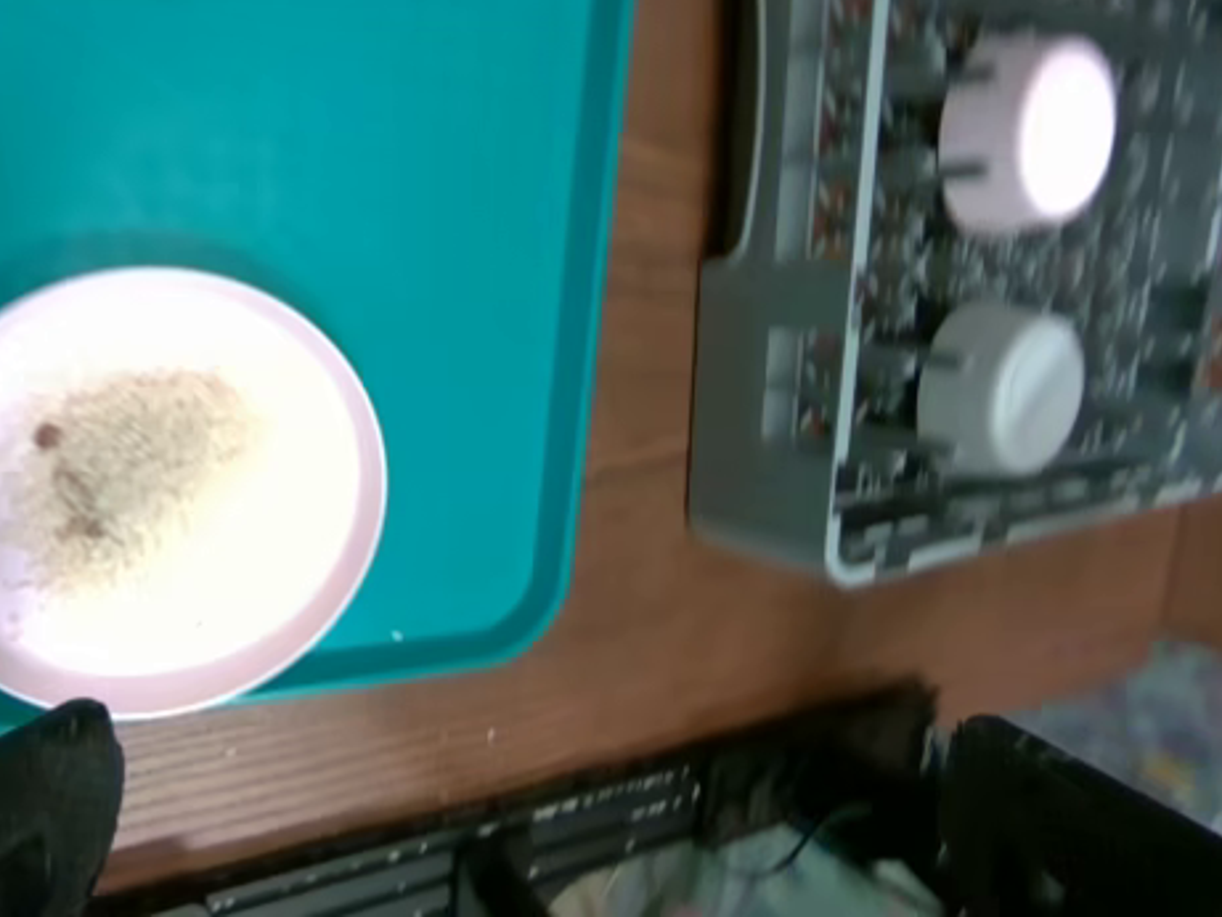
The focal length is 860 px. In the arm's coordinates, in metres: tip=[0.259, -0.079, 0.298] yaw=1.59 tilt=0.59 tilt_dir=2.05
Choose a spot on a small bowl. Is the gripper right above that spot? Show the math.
Small bowl: at (136, 481)
Going straight down, the gripper lands at: (149, 392)
Gap right in the picture: about -0.008 m
Gap up in the picture: about -0.035 m
Picture right, in the arm's axes = (cos(yaw), sin(yaw)) = (cos(1.59), sin(1.59)) = (-0.019, 1.000)
Picture up, in the arm's axes = (-sin(yaw), cos(yaw)) = (-1.000, -0.019)
Move = gap right * picture right + gap up * picture up = -0.008 * (-0.019, 1.000) + (-0.035) * (-1.000, -0.019) = (0.035, -0.007) m
Target = tip + move = (0.259, -0.079) + (0.035, -0.007) = (0.294, -0.086) m
Length of the move = sqrt(0.035^2 + (-0.007)^2) = 0.036 m
Lined up (within 0.02 m)? 0.036 >= 0.02, so no
